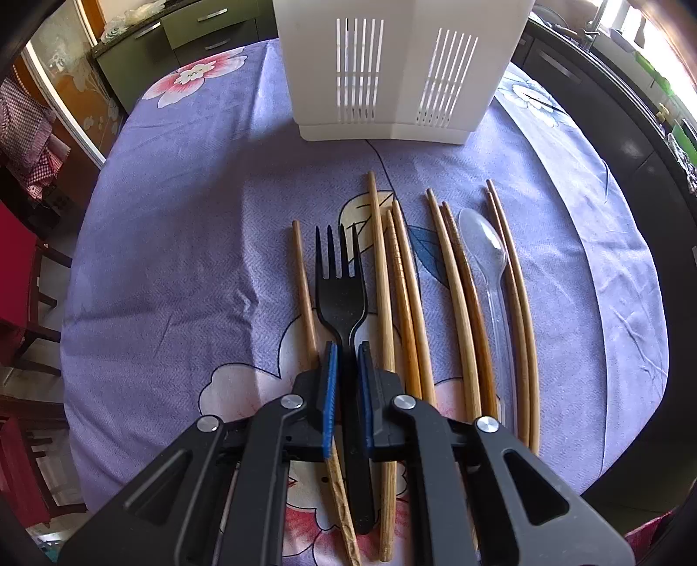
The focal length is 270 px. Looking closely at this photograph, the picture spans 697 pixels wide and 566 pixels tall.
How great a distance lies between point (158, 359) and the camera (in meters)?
0.125

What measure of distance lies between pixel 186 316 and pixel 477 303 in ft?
0.539

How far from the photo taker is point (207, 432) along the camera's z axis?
0.061m

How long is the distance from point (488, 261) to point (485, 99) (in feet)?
0.365

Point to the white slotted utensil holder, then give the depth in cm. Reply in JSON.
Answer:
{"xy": [392, 70], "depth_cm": 11.6}

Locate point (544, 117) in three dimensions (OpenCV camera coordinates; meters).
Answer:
(0.243, -0.206, 0.211)

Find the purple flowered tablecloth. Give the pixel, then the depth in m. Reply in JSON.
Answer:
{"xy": [174, 261], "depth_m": 0.144}

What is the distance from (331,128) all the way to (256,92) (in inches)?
4.62

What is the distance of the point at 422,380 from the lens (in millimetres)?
123

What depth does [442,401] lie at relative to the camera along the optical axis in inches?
4.80

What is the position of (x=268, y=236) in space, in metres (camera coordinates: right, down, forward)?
(-0.045, -0.028, 0.149)

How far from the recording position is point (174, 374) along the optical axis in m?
0.123

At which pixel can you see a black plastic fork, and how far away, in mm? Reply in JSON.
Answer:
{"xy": [341, 288], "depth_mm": 138}

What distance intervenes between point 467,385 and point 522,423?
4.7 centimetres

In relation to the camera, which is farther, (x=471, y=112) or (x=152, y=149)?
(x=152, y=149)

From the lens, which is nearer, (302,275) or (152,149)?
(302,275)

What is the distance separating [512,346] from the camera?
0.427ft

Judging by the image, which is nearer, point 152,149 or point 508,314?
point 508,314

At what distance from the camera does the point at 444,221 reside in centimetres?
15.5

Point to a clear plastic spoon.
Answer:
[486, 248]

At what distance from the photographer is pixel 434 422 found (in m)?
0.069
